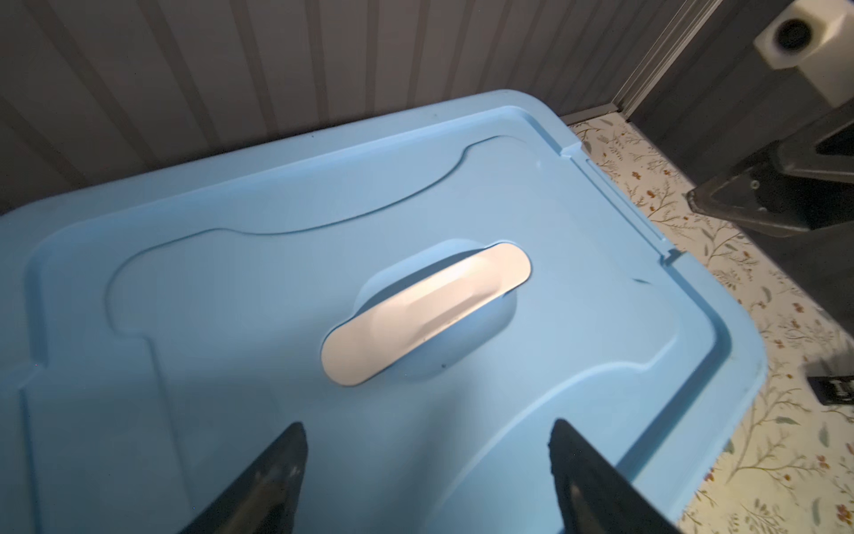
Question: After a horizontal flip of the image, would the white handle @ 372,340 sit on the right side of the blue lid @ 182,281?
Answer: no

Question: If a scanner read the photo column by column starting from the left, which would it reach first: the blue lid @ 182,281 or the white handle @ 372,340?
Answer: the blue lid

